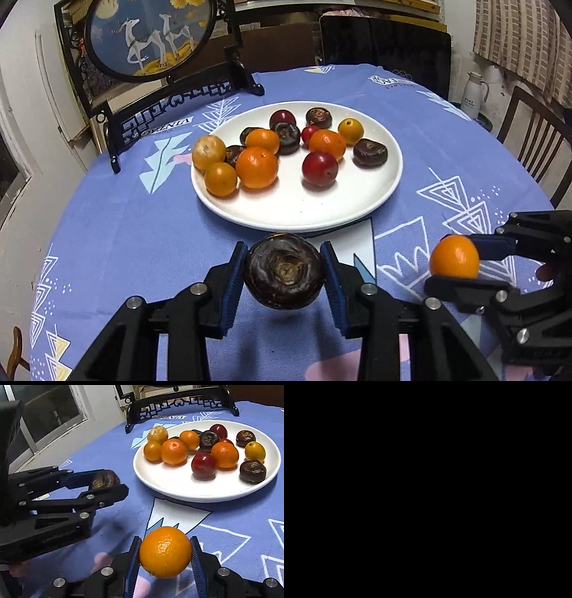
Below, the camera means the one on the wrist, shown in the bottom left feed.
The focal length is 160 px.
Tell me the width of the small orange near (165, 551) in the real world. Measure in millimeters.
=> Best guess: 36 millimeters.
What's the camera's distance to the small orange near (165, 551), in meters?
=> 0.10 meters from the camera.
